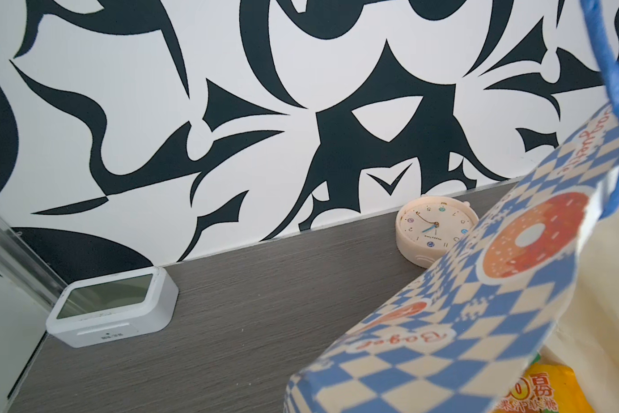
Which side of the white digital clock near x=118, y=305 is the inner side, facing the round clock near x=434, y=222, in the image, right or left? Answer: right
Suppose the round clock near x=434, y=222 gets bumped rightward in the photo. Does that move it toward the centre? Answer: no
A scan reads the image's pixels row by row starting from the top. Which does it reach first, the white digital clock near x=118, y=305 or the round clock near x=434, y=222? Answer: the round clock
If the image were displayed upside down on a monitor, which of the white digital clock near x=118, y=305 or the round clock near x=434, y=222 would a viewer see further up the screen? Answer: the white digital clock
